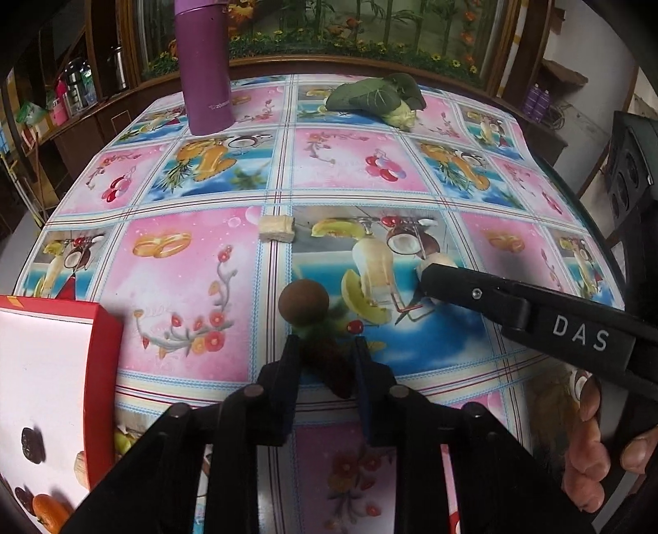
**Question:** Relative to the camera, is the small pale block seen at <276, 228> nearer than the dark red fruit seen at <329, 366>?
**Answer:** No.

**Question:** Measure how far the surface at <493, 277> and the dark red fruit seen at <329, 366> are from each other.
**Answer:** 88mm.

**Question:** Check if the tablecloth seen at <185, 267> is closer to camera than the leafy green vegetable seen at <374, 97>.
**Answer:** Yes.

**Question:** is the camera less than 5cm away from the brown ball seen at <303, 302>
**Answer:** No.

